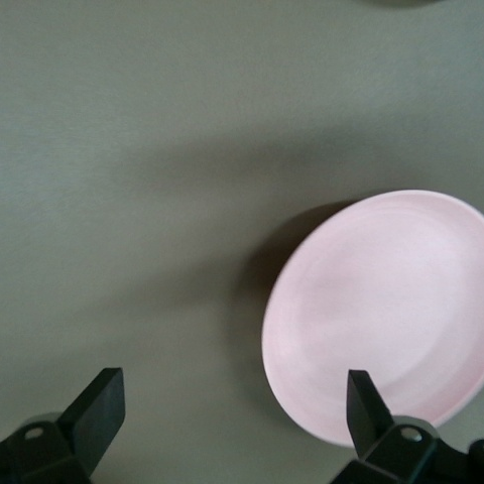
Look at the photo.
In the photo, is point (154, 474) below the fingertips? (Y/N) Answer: Y.
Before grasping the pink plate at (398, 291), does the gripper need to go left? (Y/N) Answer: N
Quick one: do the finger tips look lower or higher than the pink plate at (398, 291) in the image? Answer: The finger tips are lower in the image.
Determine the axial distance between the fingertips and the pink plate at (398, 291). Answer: About 5.6 in, forward only.
